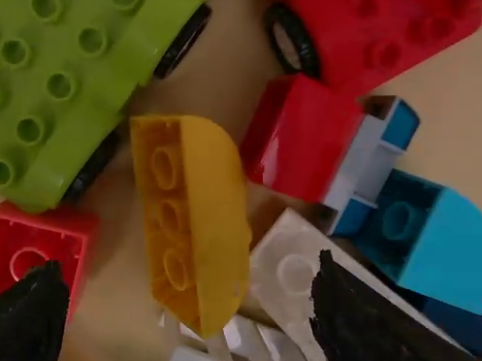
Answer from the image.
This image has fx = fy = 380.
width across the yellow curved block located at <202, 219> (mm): 32
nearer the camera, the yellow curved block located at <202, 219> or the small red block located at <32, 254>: yellow curved block
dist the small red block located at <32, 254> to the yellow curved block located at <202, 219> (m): 0.06
